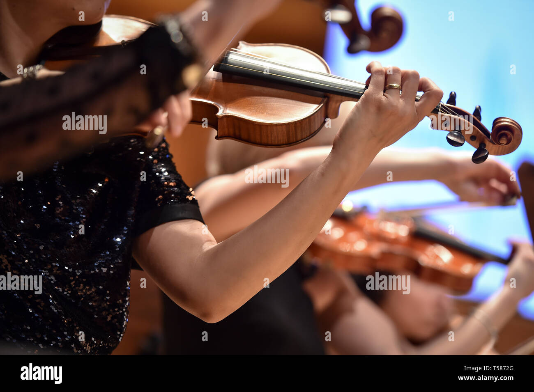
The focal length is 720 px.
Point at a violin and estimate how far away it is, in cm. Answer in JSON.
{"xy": [280, 92], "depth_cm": 87.1}
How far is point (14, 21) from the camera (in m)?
0.849
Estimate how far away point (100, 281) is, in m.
0.858
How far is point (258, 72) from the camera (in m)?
0.881
